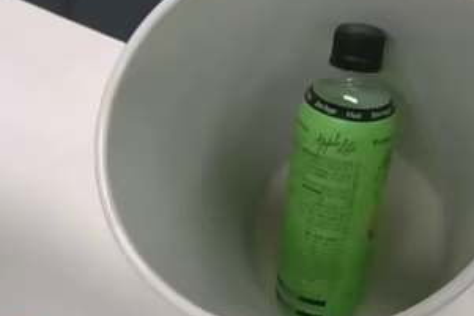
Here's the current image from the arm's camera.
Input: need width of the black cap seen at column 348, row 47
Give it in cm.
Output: about 3.0 cm
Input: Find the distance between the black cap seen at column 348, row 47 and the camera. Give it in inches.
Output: about 13.9 in
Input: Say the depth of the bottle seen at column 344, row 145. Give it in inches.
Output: about 14.2 in
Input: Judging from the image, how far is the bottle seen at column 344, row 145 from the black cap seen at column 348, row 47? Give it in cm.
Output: about 5.6 cm
